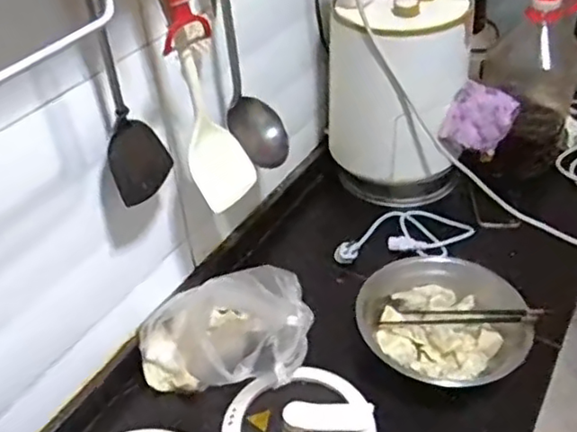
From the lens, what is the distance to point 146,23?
75.7 cm

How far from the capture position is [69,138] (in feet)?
2.25

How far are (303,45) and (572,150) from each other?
64.7 centimetres

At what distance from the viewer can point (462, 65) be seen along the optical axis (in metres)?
1.07

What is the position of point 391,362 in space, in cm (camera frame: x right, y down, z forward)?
(14.2, 20.2, 85.9)

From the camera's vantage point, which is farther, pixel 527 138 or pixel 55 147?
pixel 527 138

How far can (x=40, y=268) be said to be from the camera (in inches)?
29.42

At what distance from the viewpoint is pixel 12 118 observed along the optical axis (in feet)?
2.05

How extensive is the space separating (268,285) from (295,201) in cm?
46.9

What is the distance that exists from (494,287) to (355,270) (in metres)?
0.24

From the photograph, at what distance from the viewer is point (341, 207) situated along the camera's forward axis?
51.39 inches

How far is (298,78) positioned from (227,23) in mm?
372

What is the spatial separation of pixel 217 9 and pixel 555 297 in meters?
0.77

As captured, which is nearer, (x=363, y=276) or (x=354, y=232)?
(x=363, y=276)

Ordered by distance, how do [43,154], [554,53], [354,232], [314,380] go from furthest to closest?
[354,232], [554,53], [314,380], [43,154]

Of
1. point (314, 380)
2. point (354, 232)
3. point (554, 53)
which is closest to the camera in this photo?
point (314, 380)

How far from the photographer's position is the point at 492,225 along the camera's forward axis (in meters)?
1.15

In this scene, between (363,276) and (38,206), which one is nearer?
(38,206)

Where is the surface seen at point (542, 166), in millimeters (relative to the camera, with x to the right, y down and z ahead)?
(524, -102, 1305)

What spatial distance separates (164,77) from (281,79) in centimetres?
39.9

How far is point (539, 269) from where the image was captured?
1.14 m

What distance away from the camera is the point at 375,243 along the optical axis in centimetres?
111.7

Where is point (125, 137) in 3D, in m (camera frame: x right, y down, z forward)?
(-0.185, -0.089, 0.716)
